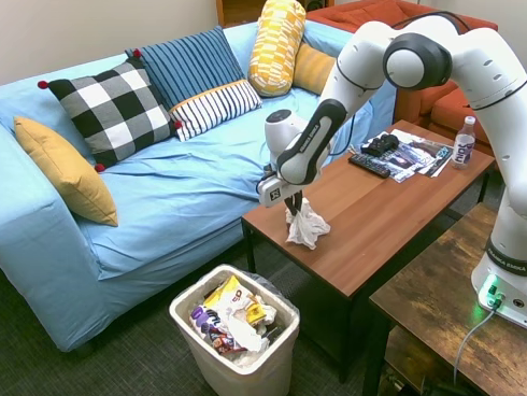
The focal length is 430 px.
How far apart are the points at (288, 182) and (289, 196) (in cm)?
5.3
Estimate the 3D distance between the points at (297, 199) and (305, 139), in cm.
33.5
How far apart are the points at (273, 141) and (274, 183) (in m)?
0.130
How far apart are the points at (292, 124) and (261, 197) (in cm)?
23.2
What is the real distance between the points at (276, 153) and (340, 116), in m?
0.260
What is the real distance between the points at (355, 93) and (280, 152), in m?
0.292
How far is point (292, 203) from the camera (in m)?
1.237
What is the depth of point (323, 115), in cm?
91.3
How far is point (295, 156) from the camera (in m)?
0.981
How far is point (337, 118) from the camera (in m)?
0.907
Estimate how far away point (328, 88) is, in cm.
91.3
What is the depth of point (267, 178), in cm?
114.1
